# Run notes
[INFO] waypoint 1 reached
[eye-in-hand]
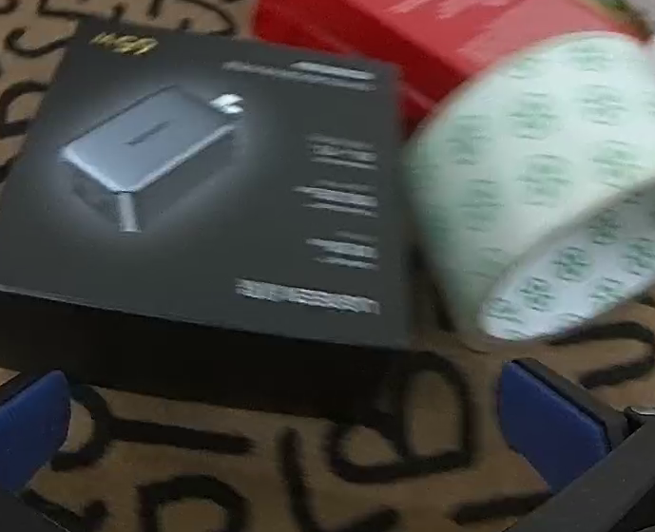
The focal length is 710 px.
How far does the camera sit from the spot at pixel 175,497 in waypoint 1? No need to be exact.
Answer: 17 centimetres
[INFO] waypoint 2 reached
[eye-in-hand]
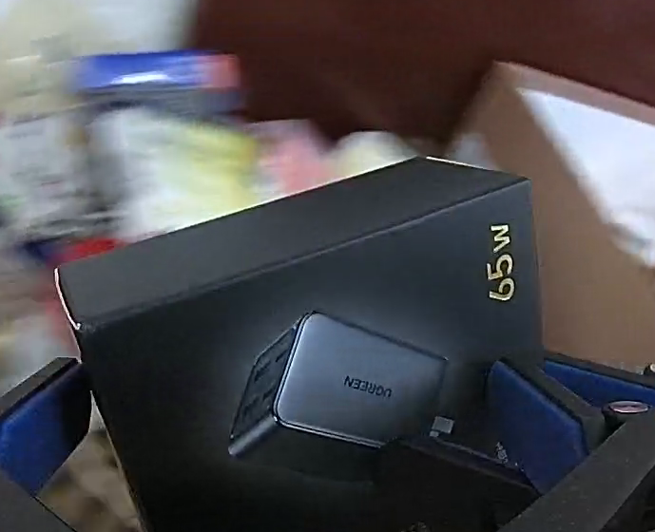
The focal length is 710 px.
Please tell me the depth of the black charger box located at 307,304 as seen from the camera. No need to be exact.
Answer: 13 centimetres
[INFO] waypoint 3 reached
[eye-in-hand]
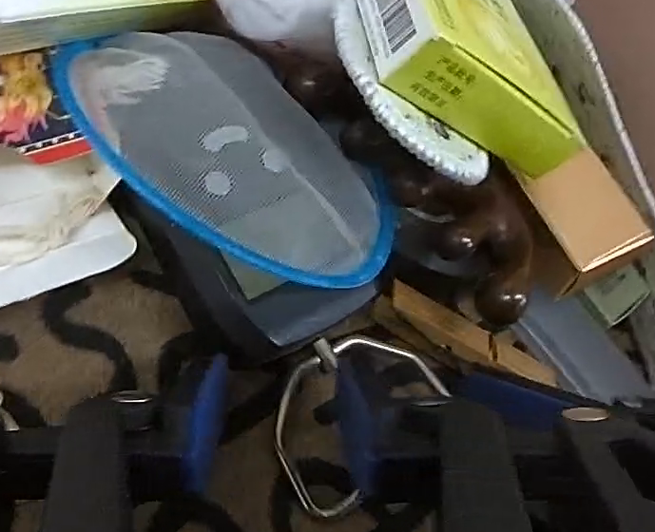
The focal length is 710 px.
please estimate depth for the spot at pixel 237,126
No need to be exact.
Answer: 17 centimetres
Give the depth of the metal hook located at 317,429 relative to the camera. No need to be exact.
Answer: 17 centimetres
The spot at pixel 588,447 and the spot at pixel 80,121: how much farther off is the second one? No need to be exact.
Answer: 6 centimetres
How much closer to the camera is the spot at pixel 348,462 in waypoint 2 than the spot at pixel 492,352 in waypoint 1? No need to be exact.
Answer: 8 centimetres
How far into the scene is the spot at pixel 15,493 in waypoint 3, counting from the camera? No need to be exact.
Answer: 9 centimetres
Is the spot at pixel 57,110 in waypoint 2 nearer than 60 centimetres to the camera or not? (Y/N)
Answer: Y
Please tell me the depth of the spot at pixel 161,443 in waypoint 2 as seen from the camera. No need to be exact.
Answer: 12 centimetres
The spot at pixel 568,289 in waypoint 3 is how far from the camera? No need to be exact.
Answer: 22 centimetres
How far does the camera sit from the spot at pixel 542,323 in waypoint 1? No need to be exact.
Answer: 22 centimetres
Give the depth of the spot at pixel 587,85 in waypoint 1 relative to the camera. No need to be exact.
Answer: 16 centimetres
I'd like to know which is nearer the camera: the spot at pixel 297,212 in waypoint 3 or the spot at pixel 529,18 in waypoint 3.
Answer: the spot at pixel 297,212 in waypoint 3
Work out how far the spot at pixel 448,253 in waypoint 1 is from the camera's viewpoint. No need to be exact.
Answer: 18 centimetres
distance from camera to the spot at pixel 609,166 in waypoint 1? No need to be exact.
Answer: 15 centimetres
